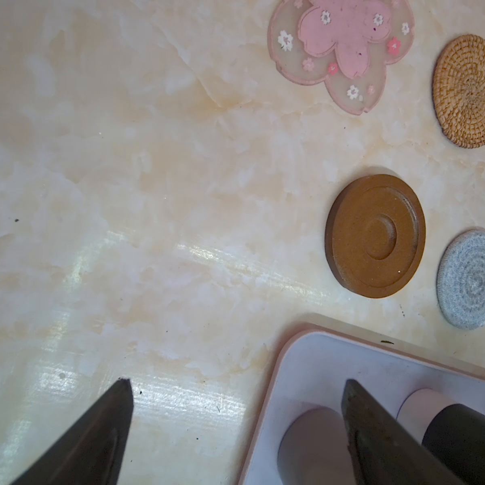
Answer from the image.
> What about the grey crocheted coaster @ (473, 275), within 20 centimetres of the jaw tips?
No
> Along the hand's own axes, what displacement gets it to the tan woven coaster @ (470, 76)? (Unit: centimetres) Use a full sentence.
In gripper coordinates, the offset from the fingertips to the tan woven coaster @ (470, 76) is 25 centimetres right, 10 centimetres up and 26 centimetres forward.
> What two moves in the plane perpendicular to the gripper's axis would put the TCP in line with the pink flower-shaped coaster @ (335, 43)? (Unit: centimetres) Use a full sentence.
To line the gripper up with the pink flower-shaped coaster @ (335, 43) in its own frame, it should move 9 centimetres right and 12 centimetres up.
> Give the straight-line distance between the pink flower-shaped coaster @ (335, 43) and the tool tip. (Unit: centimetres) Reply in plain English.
Straight-line range from the fingertips to the pink flower-shaped coaster @ (335, 43): 27 centimetres.
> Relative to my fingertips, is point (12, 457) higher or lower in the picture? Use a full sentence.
Point (12, 457) is lower in the picture.
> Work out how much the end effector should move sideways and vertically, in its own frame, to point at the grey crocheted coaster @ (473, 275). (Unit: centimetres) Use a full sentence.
In the tool frame, pointing the fingers straight at the grey crocheted coaster @ (473, 275) calls for a shift of 27 centimetres right and 8 centimetres down.
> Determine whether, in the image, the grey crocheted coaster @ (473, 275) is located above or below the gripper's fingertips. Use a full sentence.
The grey crocheted coaster @ (473, 275) appears above the gripper's fingertips in the image.
